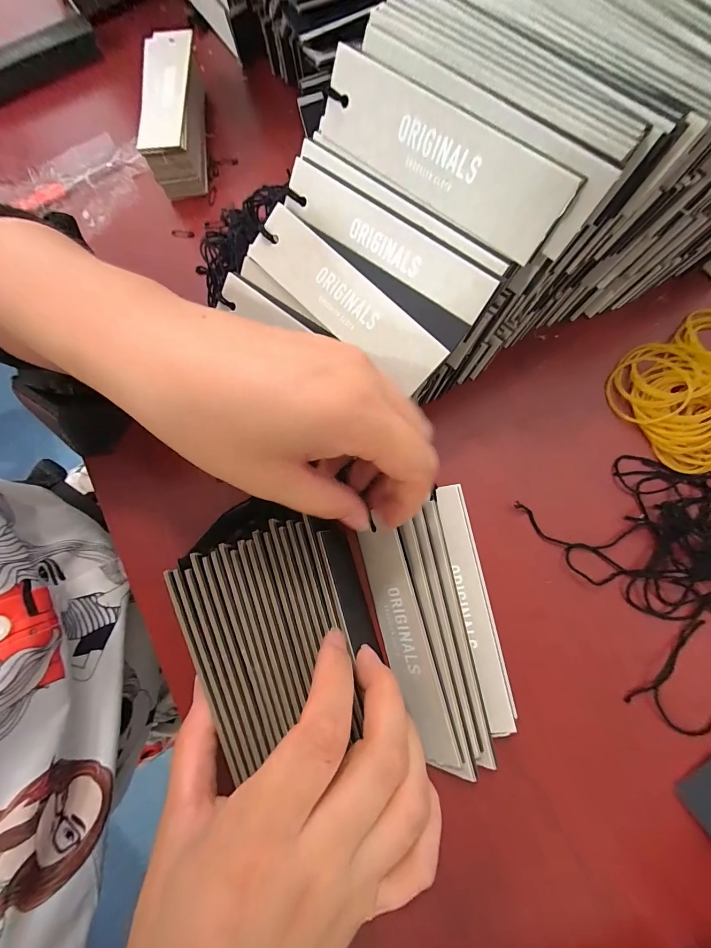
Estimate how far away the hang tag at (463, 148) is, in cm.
15.2
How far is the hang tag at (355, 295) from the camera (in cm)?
18.3
